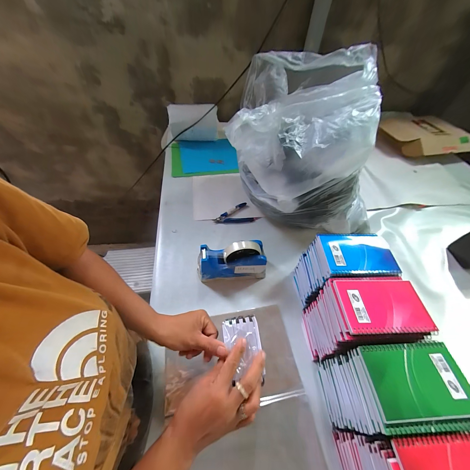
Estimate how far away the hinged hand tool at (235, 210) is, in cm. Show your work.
Edges: (213, 221), (261, 217)
True size parallel to the image plane ~ 14.9 cm
Size in the image = sqrt((261 - 213)**2 + (221 - 217)**2) = 48 px
Focal length ~ 210 px
Depth = focal length * true size / size in the image = 210 * 14.9 / 48 = 65.2 cm
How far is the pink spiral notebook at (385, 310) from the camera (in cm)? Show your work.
Edges: (333, 281), (437, 329)
True size parallel to the image plane ~ 17.9 cm
Size in the image = sqrt((437 - 333)**2 + (329 - 281)**2) = 115 px
Depth = focal length * true size / size in the image = 210 * 17.9 / 115 = 32.7 cm
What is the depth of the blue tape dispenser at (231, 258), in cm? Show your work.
Edges: (197, 263), (266, 259)
True size parallel to the image plane ~ 16.4 cm
Size in the image = sqrt((266 - 197)**2 + (263 - 259)**2) = 69 px
Depth = focal length * true size / size in the image = 210 * 16.4 / 69 = 49.9 cm
